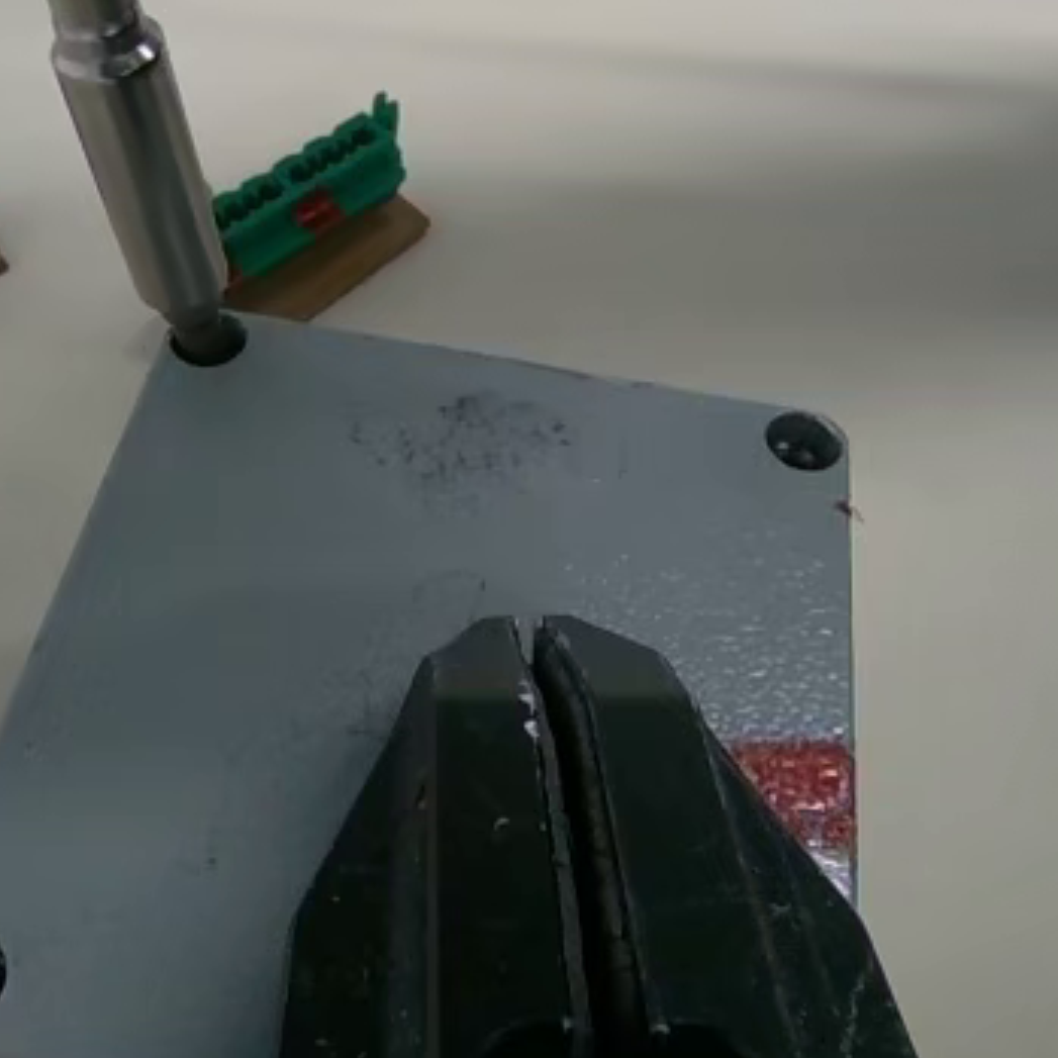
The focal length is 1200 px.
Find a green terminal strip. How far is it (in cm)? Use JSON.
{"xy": [347, 171], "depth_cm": 19.8}
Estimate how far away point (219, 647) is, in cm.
10.4
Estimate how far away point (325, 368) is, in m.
0.12
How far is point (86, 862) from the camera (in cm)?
9.2
